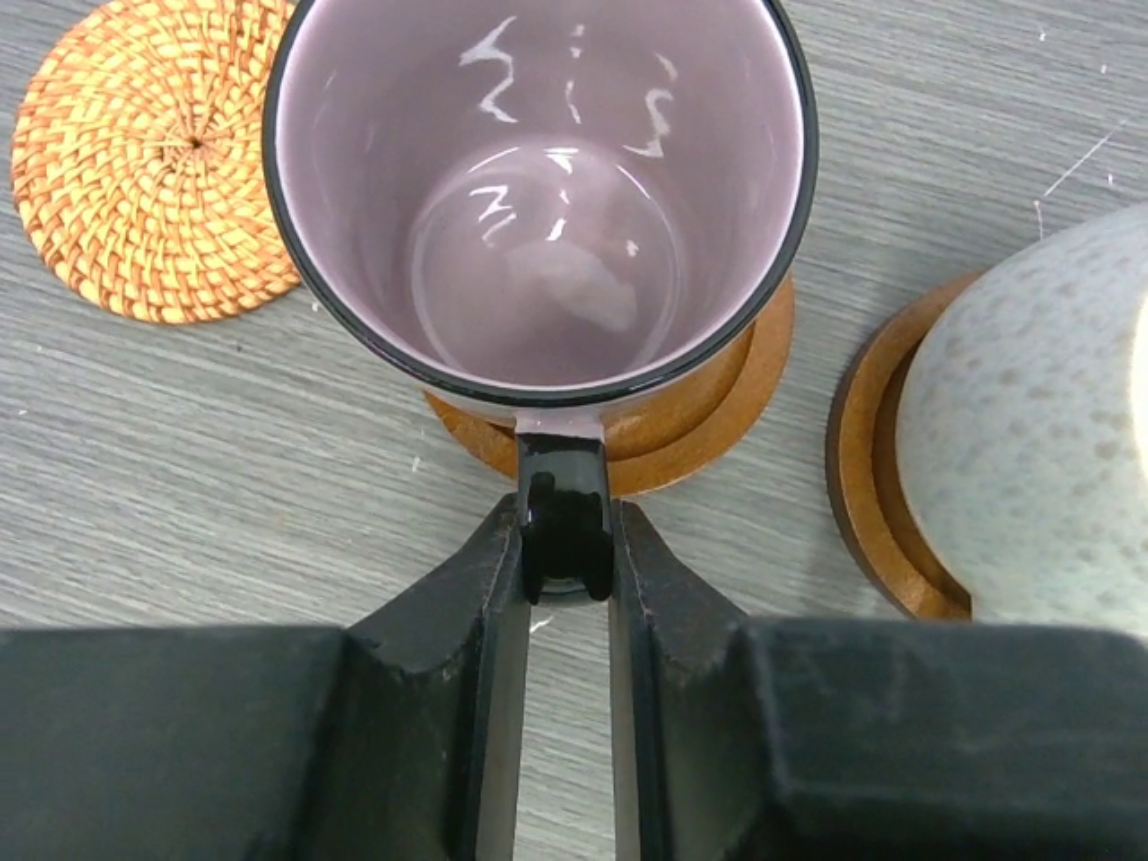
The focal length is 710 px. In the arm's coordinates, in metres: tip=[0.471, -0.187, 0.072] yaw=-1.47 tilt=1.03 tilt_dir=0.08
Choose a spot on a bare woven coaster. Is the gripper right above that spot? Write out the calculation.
Bare woven coaster: pixel (153, 162)
Spot straight below the gripper: (564, 513)
Error right in the picture ≈ -0.122 m
Error up in the picture ≈ 0.104 m
Picture right, in the arm's axes = (cos(yaw), sin(yaw)) = (cos(-1.47), sin(-1.47)) = (0.101, -0.995)
Picture up, in the arm's axes = (-sin(yaw), cos(yaw)) = (0.995, 0.101)
Move = error right × picture right + error up × picture up = -0.122 × (0.101, -0.995) + 0.104 × (0.995, 0.101) = (0.091, 0.132) m
Target = tip + move = (0.471, -0.187) + (0.091, 0.132) = (0.562, -0.055) m
Length of the move = √(0.091² + 0.132²) = 0.160 m
Lined up (within 0.02 m)? 0.160 ≥ 0.02, so no
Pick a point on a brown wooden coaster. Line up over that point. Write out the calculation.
Brown wooden coaster: pixel (718, 404)
Spot straight below the gripper: (564, 513)
Error right in the picture ≈ 0.042 m
Error up in the picture ≈ 0.031 m
Picture right, in the arm's axes = (cos(yaw), sin(yaw)) = (cos(-1.47), sin(-1.47)) = (0.101, -0.995)
Picture up, in the arm's axes = (-sin(yaw), cos(yaw)) = (0.995, 0.101)
Move = error right × picture right + error up × picture up = 0.042 × (0.101, -0.995) + 0.031 × (0.995, 0.101) = (0.035, -0.039) m
Target = tip + move = (0.471, -0.187) + (0.035, -0.039) = (0.506, -0.226) m
Length of the move = √(0.035² + (-0.039)²) = 0.052 m
Lined up before moving (within 0.02 m)? 0.052 ≥ 0.02, so no
